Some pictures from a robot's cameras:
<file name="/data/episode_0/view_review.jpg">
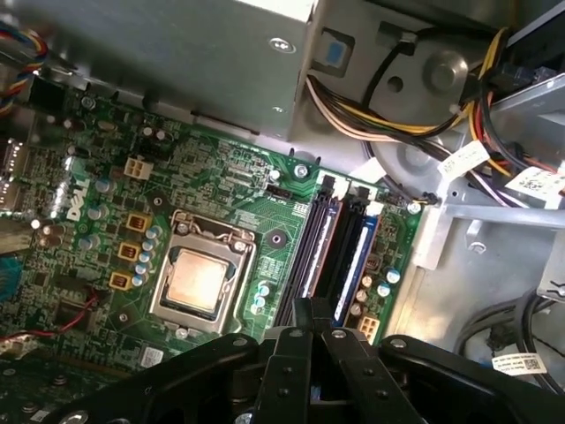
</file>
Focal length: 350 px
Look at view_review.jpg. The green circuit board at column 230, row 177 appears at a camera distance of 20.9 cm.
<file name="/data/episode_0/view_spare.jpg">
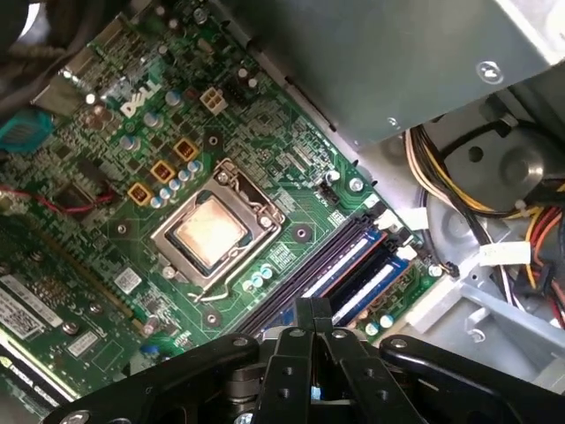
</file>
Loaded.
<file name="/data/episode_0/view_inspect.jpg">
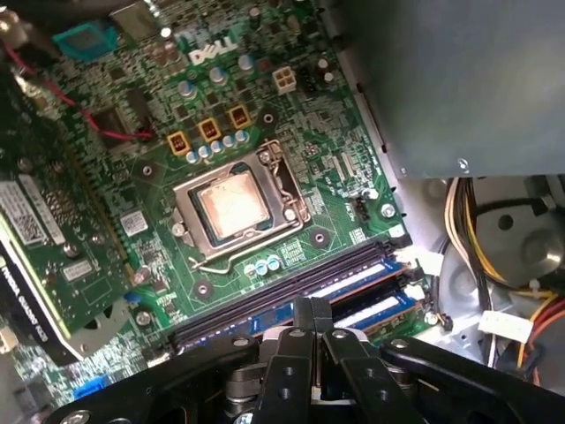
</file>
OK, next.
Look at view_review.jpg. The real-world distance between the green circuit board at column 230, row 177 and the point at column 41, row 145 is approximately 11.0 cm.
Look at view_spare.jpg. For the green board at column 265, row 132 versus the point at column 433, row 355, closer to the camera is the point at column 433, row 355.
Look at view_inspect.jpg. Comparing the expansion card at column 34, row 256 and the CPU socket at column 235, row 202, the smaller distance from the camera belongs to the expansion card.
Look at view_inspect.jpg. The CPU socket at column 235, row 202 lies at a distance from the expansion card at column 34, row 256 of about 9.6 cm.
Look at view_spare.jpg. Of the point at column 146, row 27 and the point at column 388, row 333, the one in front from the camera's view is the point at column 146, row 27.
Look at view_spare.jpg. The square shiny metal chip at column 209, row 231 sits 20.2 cm from the camera.
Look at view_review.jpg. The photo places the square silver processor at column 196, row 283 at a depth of 20.8 cm.
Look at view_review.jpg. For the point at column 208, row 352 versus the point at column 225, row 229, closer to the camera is the point at column 208, row 352.
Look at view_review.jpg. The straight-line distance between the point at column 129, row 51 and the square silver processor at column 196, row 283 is 12.9 cm.
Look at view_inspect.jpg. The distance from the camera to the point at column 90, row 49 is 18.2 cm.
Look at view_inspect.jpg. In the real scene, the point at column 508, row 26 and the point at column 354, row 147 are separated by 11.3 cm, point to point.
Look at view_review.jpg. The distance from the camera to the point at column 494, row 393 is 8.4 cm.
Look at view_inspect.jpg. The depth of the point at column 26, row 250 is 12.9 cm.
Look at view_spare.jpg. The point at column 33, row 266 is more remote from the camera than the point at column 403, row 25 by 8.1 cm.
